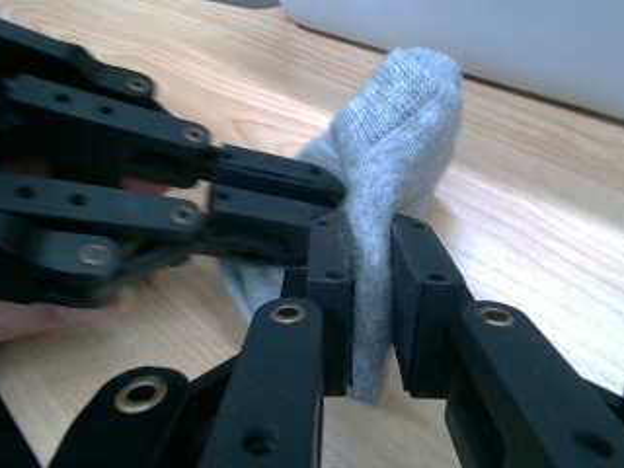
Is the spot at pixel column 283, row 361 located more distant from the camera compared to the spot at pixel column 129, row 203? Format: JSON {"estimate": false}
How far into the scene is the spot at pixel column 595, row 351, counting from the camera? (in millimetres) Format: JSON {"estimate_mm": 113}
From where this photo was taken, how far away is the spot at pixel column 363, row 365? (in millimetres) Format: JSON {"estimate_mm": 90}
